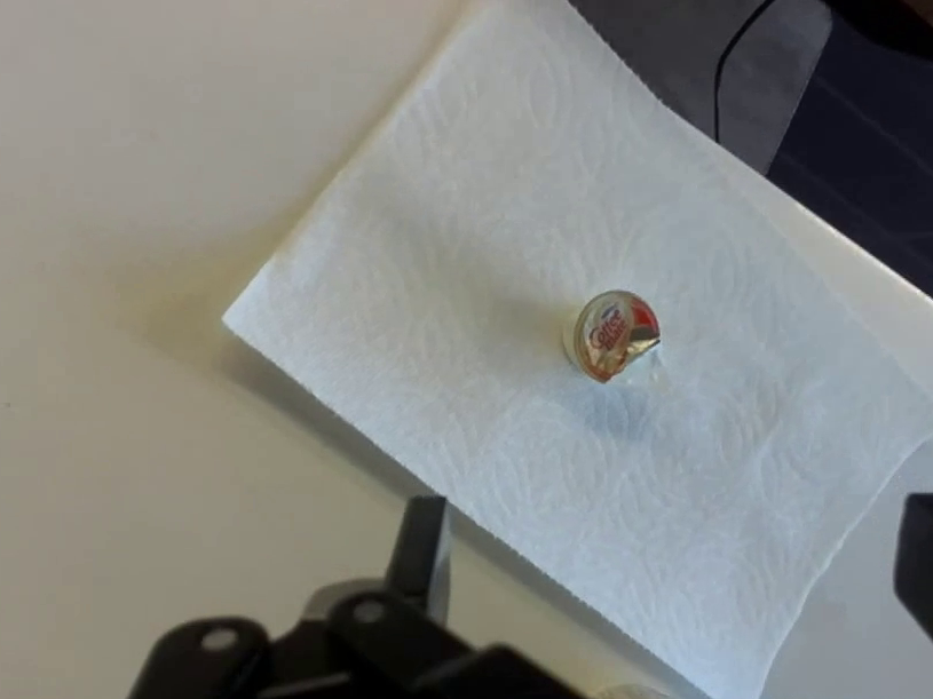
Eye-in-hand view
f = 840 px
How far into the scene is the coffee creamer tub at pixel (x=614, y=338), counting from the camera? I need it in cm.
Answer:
31.6 centimetres
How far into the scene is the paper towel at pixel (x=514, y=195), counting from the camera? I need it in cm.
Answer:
32.4 centimetres
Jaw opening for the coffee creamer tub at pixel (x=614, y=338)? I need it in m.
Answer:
0.036 metres
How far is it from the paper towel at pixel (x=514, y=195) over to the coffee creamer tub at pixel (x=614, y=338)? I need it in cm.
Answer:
6.8 centimetres
